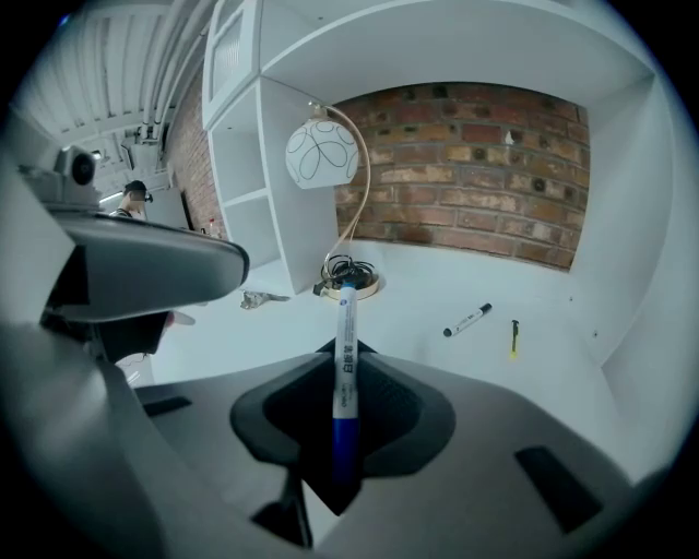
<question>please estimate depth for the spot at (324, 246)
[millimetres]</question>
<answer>482</answer>
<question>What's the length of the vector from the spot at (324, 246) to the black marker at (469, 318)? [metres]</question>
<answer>0.403</answer>
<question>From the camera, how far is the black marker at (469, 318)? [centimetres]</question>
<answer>26.3</answer>
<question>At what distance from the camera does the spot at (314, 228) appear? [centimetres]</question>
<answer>42.8</answer>
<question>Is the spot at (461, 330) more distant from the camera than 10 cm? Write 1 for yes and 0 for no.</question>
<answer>1</answer>
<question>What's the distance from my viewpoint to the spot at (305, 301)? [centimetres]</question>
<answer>38.5</answer>
